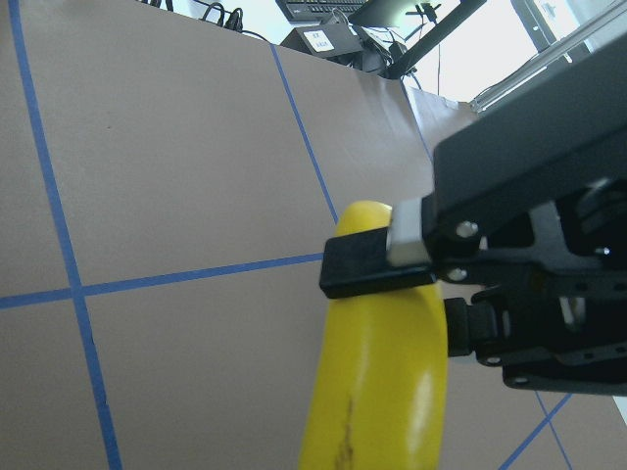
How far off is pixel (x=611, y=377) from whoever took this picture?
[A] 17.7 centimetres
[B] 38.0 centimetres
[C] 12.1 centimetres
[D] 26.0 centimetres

[A] 17.7 centimetres

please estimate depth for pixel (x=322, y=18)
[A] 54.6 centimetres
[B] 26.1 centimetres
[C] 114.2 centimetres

[C] 114.2 centimetres

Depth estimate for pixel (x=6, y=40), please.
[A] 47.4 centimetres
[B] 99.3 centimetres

[A] 47.4 centimetres

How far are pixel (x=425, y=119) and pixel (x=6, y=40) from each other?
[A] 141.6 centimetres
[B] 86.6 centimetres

[B] 86.6 centimetres

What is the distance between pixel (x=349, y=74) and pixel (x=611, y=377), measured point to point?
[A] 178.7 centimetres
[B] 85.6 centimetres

[B] 85.6 centimetres

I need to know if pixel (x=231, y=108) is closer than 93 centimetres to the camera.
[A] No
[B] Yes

[B] Yes

